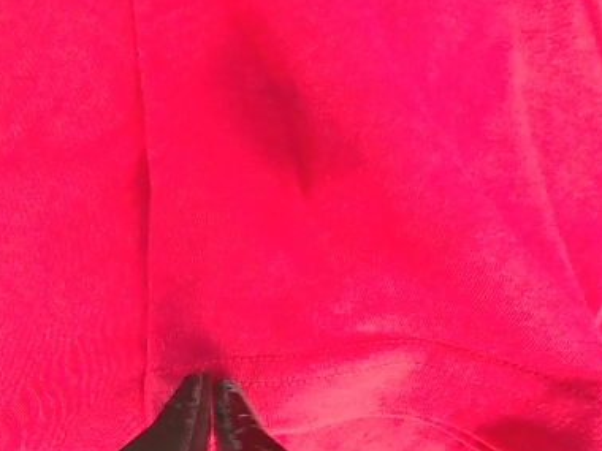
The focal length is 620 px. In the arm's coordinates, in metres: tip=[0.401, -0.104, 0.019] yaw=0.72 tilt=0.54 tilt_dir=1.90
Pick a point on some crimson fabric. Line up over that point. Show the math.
Crimson fabric: at (392, 179)
Where the gripper would land: (208, 391)
Offset right in the image ≈ 0.035 m
Offset up in the image ≈ 0.053 m
Image right, in the arm's axes = (cos(yaw), sin(yaw)) = (cos(0.72), sin(0.72)) = (0.752, 0.659)
Image up, in the arm's axes = (-sin(yaw), cos(yaw)) = (-0.659, 0.752)
Move = offset right × image right + offset up × image up = 0.035 × (0.752, 0.659) + 0.053 × (-0.659, 0.752) = (-0.009, 0.063) m
Target = tip + move = (0.401, -0.104) + (-0.009, 0.063) = (0.392, -0.041) m
Distance to move = √((-0.009)² + 0.063²) = 0.064 m
Lined up already (within 0.02 m)? 0.064 ≥ 0.02, so no
